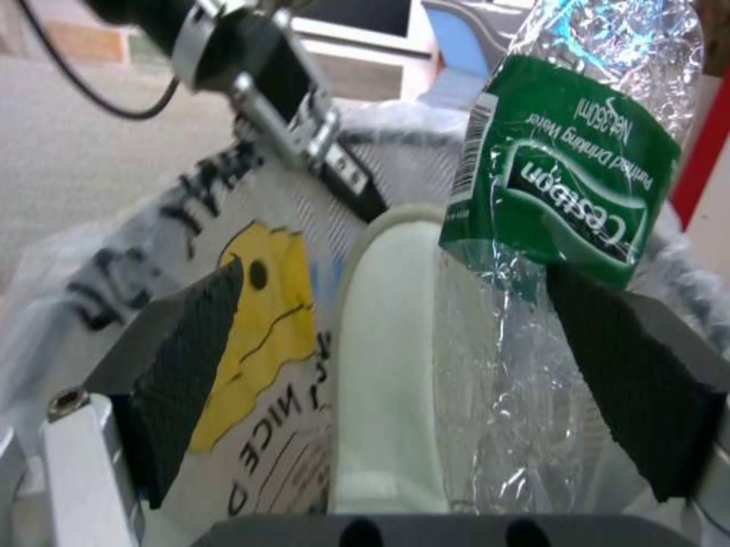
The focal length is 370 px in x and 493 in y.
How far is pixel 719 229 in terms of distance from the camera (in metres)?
1.038

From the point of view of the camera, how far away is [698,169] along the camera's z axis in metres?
1.179
